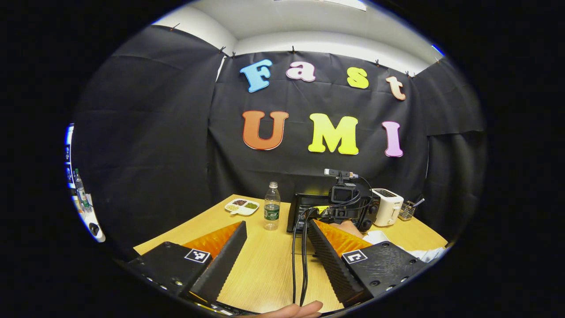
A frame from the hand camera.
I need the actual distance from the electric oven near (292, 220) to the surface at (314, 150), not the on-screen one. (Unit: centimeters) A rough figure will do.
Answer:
53
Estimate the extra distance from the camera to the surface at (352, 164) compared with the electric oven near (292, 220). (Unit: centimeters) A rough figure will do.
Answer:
37
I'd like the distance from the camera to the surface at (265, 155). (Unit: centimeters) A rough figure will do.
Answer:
86
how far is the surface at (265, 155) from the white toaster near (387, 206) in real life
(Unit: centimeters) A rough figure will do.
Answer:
73
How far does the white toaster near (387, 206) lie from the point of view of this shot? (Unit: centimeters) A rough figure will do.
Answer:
41
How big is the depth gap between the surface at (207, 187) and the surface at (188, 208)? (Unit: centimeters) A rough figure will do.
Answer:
15
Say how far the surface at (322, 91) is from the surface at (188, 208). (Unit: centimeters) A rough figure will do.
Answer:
123
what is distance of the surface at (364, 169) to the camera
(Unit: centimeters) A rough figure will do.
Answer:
79
